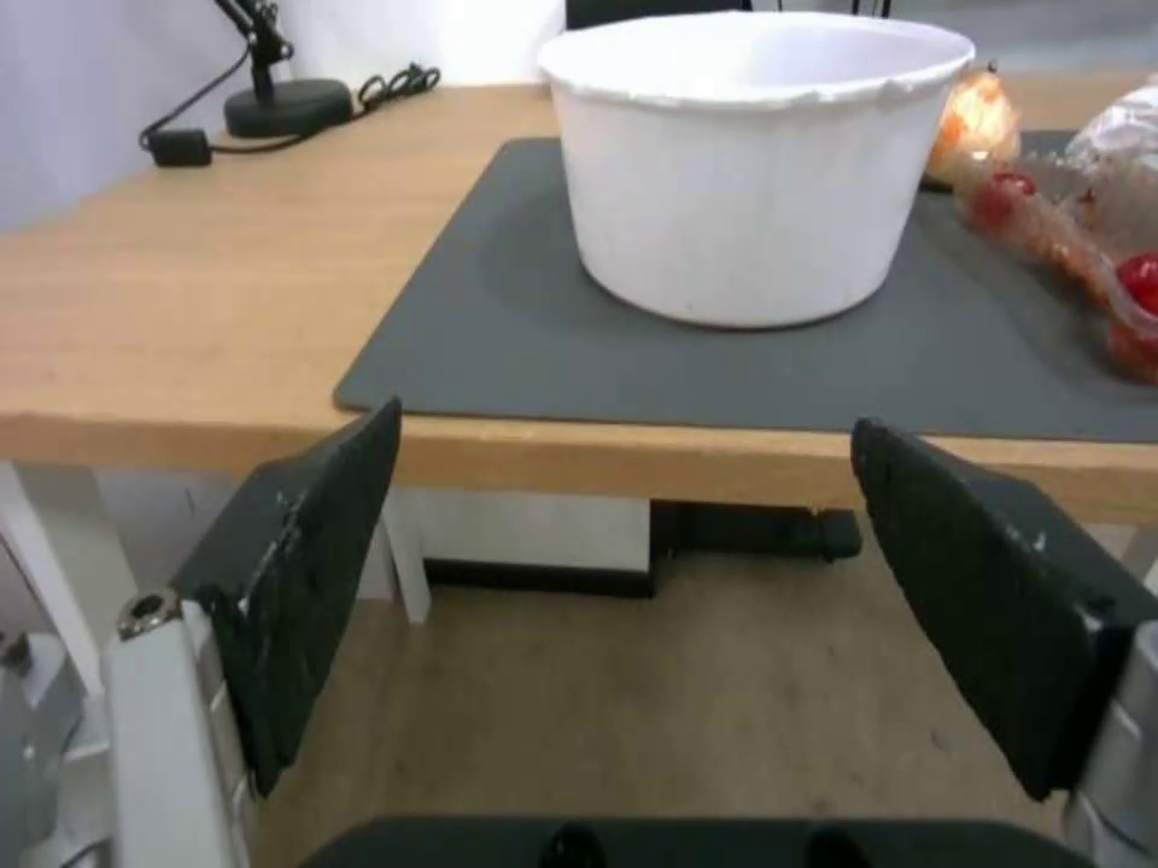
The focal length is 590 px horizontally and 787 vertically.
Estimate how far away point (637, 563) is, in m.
1.203
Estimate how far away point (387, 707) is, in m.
1.098
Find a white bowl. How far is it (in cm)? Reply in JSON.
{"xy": [746, 148], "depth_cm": 25.6}
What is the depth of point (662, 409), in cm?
27.3
